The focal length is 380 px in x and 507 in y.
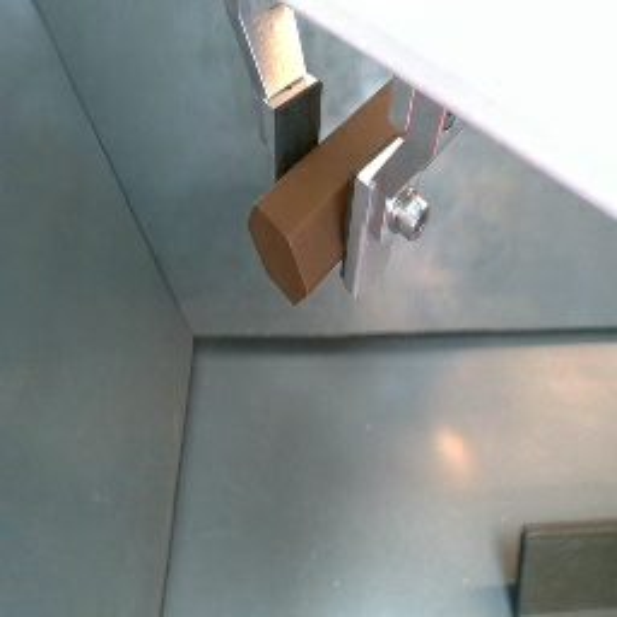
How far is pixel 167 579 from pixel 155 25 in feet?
0.90

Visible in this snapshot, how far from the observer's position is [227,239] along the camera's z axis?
11.15 inches

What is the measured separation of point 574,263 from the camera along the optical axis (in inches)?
11.94

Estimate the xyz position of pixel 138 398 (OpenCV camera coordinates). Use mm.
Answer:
(-102, 41, 236)

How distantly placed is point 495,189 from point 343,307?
138 mm

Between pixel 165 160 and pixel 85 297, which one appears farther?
pixel 165 160

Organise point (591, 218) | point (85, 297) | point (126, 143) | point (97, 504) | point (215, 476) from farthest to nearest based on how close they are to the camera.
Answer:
point (591, 218)
point (126, 143)
point (215, 476)
point (85, 297)
point (97, 504)

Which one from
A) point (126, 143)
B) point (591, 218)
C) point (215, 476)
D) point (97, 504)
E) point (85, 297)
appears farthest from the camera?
point (591, 218)

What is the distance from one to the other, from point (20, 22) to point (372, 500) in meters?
0.33

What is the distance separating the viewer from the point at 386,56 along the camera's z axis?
7.5cm

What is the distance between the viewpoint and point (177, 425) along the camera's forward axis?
25.4 centimetres

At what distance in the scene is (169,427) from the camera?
0.25 metres

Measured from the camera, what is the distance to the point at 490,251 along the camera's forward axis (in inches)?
11.71

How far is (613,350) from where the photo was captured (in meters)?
0.31

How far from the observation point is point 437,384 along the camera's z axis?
0.954ft

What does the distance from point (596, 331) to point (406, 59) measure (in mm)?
345

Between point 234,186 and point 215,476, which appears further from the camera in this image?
point 234,186

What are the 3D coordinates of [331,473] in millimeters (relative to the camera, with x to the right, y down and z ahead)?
(20, 82, 255)

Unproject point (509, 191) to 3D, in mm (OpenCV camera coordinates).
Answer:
(164, -70, 294)

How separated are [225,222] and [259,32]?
165mm

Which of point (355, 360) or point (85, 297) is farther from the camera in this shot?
point (355, 360)

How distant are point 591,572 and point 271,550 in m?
0.18

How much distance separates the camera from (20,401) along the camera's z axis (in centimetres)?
18.2
